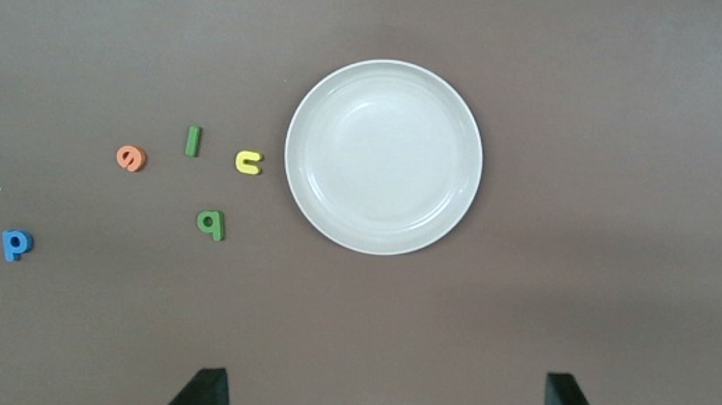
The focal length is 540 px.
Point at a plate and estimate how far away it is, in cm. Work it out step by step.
Location: (385, 145)
Edge pixels: (286, 157), (481, 157)
Apparent size = 481 - 286 = 195 px
Physical size ≈ 19.7 cm
Distance = focal length · physical size / apparent size = 540 · 19.7 / 195 = 54.6 cm
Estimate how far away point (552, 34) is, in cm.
54.8
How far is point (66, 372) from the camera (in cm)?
60.5
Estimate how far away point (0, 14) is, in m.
0.536
